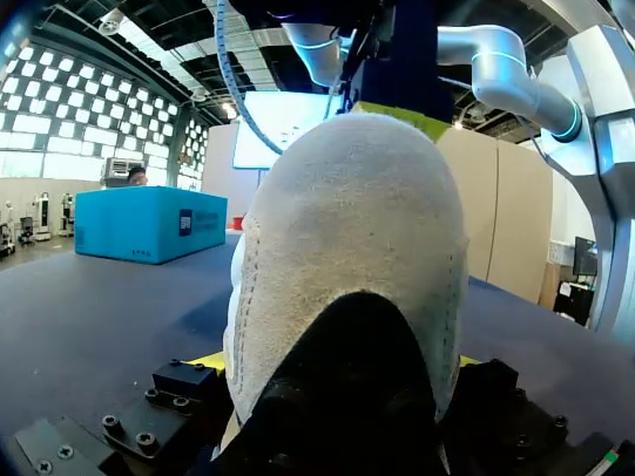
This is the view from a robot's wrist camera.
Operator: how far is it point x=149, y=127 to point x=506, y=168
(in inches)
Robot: Approx. 266.9 in
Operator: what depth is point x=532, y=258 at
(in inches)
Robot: Approx. 76.7 in
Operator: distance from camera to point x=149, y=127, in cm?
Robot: Approx. 451.4 cm
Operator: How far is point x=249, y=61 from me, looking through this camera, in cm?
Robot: Approx. 378.5 cm
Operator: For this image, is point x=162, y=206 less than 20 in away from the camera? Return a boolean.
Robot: True
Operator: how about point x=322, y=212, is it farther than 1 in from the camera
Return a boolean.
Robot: True
